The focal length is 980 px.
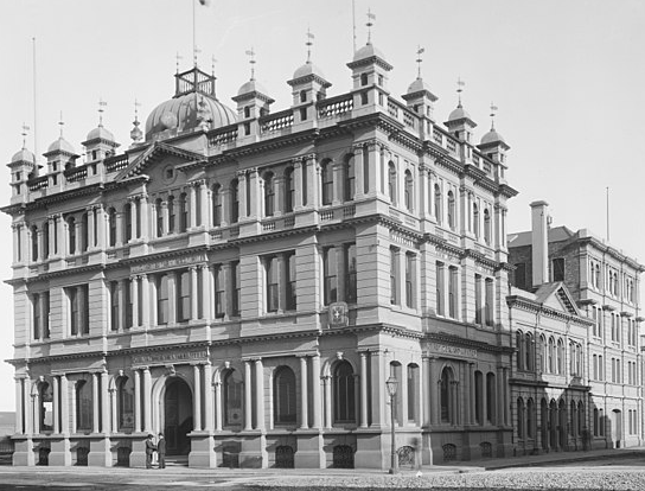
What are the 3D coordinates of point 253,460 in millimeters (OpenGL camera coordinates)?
(-2680, -8317, -37783)

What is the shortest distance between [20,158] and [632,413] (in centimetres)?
4550

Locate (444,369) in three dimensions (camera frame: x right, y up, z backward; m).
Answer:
(5.00, -5.10, -40.18)

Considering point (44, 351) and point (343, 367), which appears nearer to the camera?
point (343, 367)

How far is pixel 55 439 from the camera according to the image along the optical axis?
45.2 m

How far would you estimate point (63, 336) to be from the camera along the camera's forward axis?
1814 inches

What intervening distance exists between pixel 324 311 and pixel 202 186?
27.0 feet

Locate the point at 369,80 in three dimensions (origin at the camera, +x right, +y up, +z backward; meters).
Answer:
(1.75, 6.20, -36.63)

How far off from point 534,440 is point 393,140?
19650 millimetres

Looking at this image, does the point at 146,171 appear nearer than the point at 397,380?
No

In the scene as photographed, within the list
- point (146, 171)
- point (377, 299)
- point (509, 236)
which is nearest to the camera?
point (377, 299)

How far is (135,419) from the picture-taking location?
42536 millimetres

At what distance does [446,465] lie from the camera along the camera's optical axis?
1453 inches

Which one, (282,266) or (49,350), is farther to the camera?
(49,350)

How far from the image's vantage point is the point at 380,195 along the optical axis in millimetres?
36116

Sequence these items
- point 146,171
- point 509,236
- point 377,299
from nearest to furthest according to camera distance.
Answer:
point 377,299, point 146,171, point 509,236

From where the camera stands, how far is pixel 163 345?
41565 millimetres

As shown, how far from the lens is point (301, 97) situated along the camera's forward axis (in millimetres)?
38610

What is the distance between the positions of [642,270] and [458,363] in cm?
3931

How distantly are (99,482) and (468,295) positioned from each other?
1852cm

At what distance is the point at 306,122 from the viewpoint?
37.9 meters

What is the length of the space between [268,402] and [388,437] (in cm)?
536

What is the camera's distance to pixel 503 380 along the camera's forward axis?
148ft
